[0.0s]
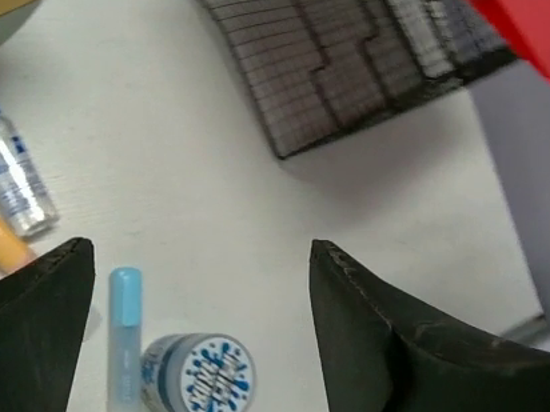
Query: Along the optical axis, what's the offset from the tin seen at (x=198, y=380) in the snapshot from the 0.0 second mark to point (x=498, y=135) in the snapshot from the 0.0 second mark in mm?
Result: ~438 mm
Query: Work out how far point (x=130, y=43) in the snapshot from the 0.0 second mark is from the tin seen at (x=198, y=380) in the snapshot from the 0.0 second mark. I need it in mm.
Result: ~298 mm
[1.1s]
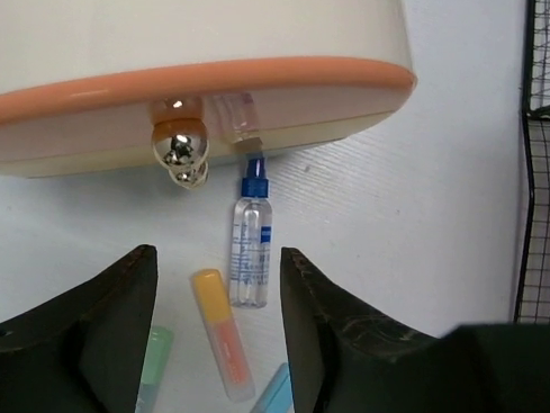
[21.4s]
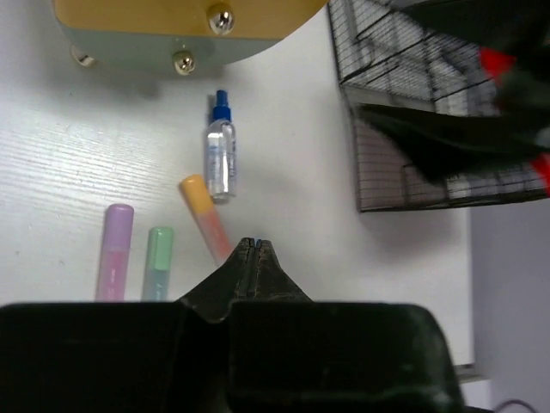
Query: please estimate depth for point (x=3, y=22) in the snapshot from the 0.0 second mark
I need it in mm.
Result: ~313 mm
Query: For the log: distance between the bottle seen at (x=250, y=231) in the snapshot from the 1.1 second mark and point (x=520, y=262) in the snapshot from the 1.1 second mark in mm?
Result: ~252 mm
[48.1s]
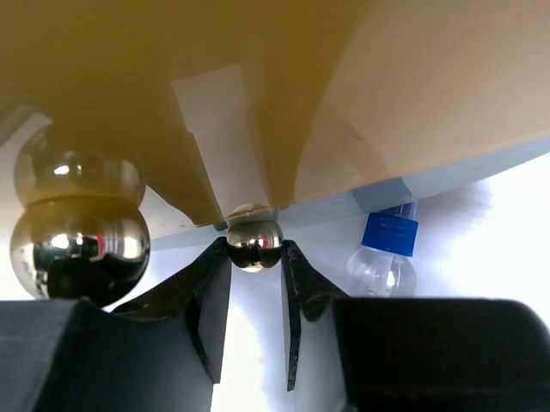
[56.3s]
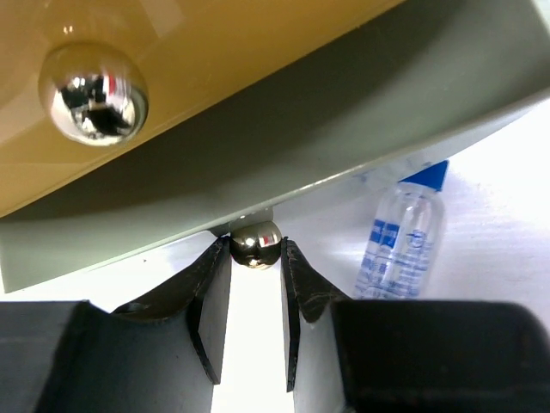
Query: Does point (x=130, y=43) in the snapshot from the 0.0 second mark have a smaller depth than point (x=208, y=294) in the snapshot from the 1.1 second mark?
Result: no
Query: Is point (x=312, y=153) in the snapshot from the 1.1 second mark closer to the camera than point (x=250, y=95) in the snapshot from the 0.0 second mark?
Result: yes
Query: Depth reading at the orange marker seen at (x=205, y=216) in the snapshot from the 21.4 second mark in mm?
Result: ~379 mm
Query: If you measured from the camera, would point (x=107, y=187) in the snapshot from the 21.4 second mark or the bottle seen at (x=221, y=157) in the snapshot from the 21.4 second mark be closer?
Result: point (x=107, y=187) in the snapshot from the 21.4 second mark
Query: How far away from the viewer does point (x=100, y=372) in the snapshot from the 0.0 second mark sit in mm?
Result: ~384 mm
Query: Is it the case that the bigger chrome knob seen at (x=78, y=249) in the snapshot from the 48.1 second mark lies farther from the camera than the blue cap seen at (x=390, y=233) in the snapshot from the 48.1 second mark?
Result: no
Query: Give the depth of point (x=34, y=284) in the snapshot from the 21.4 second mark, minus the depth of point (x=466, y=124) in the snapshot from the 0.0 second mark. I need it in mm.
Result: -454 mm
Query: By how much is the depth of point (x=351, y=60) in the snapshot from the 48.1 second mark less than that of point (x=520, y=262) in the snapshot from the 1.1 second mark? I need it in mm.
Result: 359 mm
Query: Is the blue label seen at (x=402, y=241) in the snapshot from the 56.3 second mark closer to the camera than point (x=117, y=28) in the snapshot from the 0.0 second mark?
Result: yes
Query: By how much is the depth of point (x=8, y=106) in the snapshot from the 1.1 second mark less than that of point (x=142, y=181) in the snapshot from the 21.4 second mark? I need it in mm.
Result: 229 mm
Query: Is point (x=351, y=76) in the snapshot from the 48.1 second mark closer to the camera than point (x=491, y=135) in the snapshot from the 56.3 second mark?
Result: yes
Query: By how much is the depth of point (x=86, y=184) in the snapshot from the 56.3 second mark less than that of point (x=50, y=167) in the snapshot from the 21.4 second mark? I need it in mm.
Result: 172 mm
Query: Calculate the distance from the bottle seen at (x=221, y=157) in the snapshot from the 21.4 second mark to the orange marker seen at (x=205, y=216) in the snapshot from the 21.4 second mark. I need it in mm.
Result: ~71 mm
